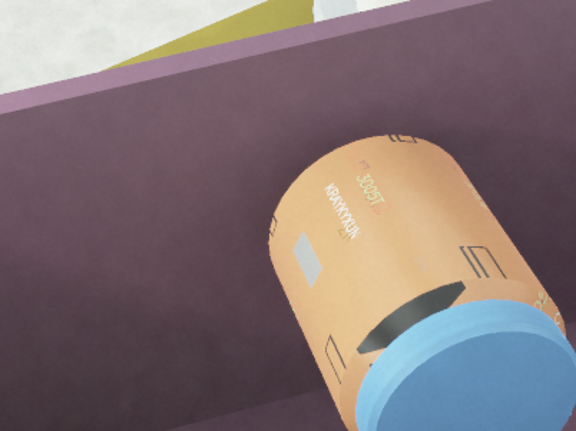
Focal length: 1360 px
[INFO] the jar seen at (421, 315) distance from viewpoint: 42.1cm
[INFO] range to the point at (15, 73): 194.5cm
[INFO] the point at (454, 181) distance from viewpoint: 47.6cm
